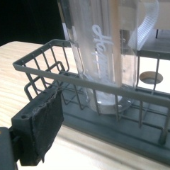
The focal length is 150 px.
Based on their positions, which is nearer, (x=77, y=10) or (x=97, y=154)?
(x=77, y=10)

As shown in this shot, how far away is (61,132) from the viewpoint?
250 mm

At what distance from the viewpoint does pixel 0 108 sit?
1.058 feet

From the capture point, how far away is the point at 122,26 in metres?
0.143

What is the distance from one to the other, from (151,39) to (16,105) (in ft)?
6.740

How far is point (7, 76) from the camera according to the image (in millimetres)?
419

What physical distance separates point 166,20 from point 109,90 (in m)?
1.456

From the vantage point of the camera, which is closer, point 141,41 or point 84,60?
point 84,60

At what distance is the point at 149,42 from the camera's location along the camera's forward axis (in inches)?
75.20

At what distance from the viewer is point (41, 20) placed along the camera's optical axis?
52.26 inches

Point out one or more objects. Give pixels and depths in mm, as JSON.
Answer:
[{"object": "cup", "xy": [98, 46], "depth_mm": 150}]

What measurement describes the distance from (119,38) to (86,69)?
4.9 centimetres

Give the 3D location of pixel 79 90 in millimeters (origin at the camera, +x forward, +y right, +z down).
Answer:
(267, -9, 10)

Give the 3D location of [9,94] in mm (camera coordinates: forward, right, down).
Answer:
(353, -159, 20)

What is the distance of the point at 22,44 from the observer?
0.581 m

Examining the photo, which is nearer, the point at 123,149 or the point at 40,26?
the point at 123,149

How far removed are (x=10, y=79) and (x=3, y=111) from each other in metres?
0.115

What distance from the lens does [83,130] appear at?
0.773 ft
